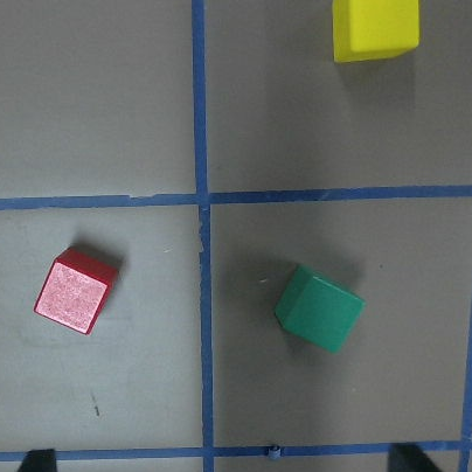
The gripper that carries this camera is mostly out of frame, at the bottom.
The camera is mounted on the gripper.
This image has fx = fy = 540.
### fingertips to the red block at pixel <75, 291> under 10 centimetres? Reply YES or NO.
NO

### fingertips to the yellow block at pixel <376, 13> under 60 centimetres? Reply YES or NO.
YES

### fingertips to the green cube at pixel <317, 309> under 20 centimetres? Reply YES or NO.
NO

